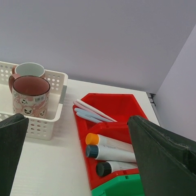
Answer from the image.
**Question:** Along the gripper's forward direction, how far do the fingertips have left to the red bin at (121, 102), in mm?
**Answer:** 247 millimetres.

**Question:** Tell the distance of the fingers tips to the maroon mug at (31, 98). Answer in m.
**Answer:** 0.256 metres.

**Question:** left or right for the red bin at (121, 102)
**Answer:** Right.

